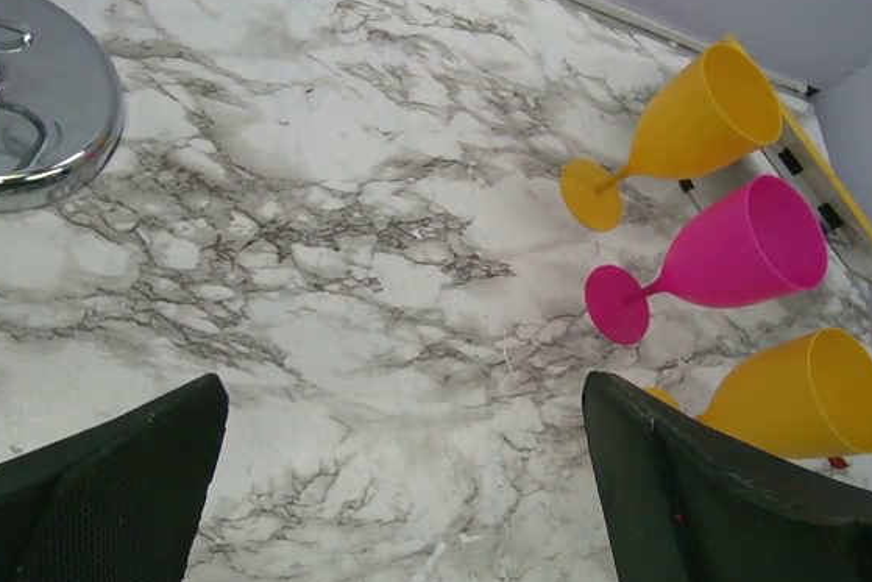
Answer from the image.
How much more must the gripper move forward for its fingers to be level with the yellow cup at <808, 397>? 11.4 cm.
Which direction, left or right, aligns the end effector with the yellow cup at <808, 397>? Right.
